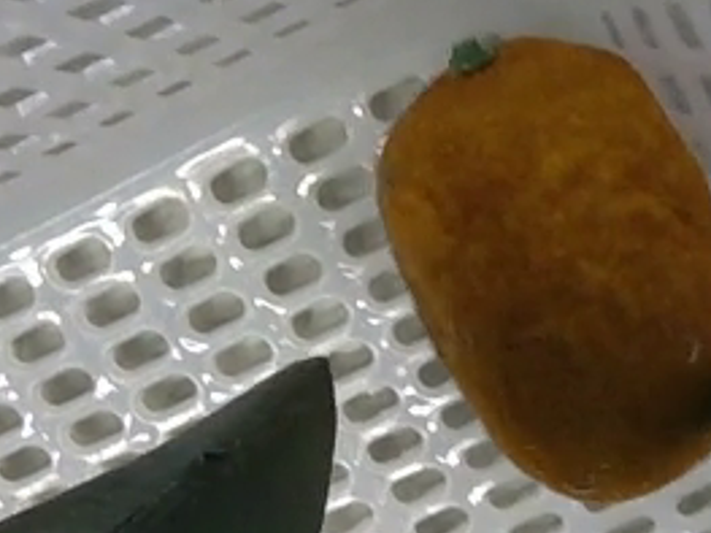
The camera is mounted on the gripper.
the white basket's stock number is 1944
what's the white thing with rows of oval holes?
a plastic basket
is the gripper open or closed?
i can't tell for sure, since only one dark finger is clearly in view.
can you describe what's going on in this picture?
a rounded, orange-brown object with a small green bit at one end is sitting in a white plastic basket full of slots. a dark, pointed gripper finger reaches in from the bottom left. the basket looks shiny where the light hits it.
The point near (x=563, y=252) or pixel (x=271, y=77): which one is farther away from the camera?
Pixel (x=271, y=77)
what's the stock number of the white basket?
1944
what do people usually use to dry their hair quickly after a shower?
a hair dryer
